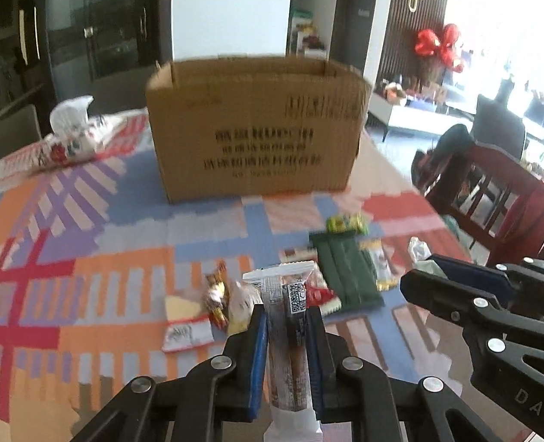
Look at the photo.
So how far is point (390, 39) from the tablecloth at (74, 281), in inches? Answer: Just about 106.3 inches.
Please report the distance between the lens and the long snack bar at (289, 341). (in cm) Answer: Its depth is about 10.9 centimeters.
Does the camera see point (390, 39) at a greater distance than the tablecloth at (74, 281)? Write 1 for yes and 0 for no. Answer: 1
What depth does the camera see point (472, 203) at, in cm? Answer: Looks like 47.7 centimeters.
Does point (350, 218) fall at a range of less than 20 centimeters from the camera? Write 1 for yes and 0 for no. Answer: 0
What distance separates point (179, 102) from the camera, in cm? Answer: I'd say 22.3 centimeters.
